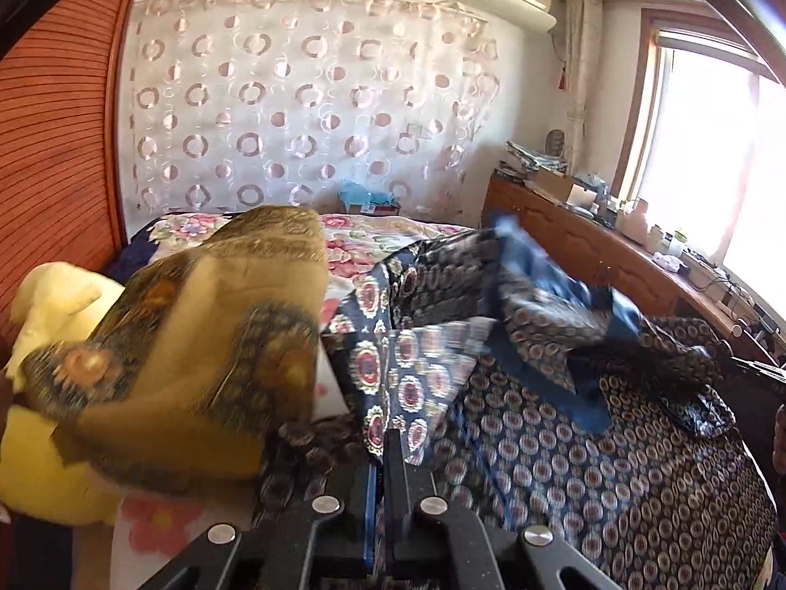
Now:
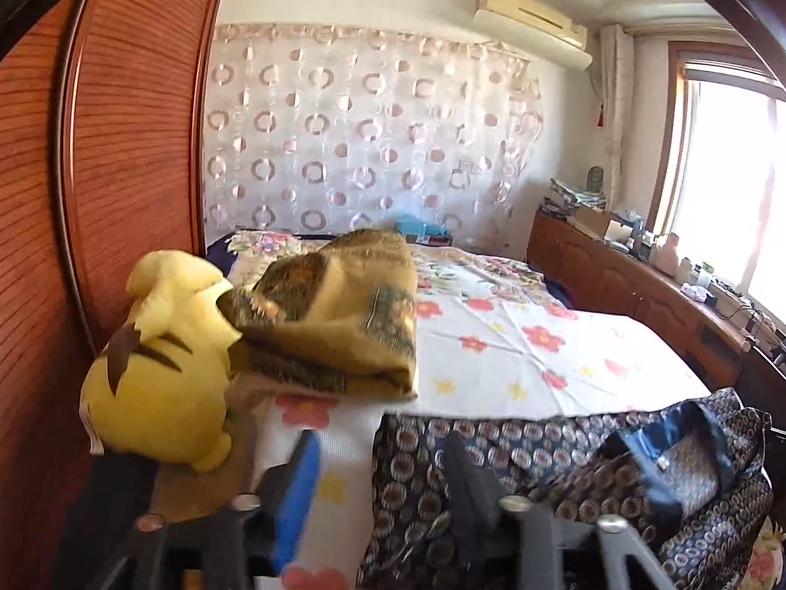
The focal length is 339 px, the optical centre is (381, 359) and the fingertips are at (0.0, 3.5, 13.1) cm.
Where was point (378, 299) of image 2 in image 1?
[248, 333]
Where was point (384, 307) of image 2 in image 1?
[254, 351]
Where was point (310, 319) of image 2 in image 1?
[141, 384]
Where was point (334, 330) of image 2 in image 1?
[159, 414]
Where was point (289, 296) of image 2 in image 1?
[135, 332]
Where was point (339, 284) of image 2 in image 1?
[200, 306]
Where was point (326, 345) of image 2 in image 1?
[155, 439]
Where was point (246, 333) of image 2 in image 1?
[57, 422]
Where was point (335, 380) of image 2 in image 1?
[187, 481]
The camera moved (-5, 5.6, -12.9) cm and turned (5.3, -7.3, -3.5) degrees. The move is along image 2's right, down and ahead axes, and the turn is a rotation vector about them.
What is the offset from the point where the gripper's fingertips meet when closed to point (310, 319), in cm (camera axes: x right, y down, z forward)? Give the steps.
In image 1: (141, 384)
Lens distortion: too large to triangulate
Depth by eye ≈ 29.8 cm
Right of the camera = (x - centre x) · depth / focal length = (310 - 381) · 29.8 / 339 = -6.2 cm
Down from the camera = (y - centre y) · depth / focal length = (319 - 359) · 29.8 / 339 = -3.5 cm
From the fingertips = (right, down, depth) - fingertips = (-6.2, -3.5, 29.8) - (0.0, 3.5, 13.1) = (-6.2, -7.0, 16.7) cm
Would closing now pinch that exact spot? no
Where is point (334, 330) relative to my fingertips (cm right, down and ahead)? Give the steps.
In image 1: (159, 414)
Lens distortion: too large to triangulate
Depth by eye ≈ 26.8 cm
Right of the camera = (x - centre x) · depth / focal length = (334 - 381) · 26.8 / 339 = -3.7 cm
Down from the camera = (y - centre y) · depth / focal length = (330 - 359) · 26.8 / 339 = -2.3 cm
From the fingertips = (right, down, depth) - fingertips = (-3.7, -2.3, 26.8) - (0.0, 3.5, 13.1) = (-3.7, -5.8, 13.7) cm
Would closing now pinch that exact spot? no
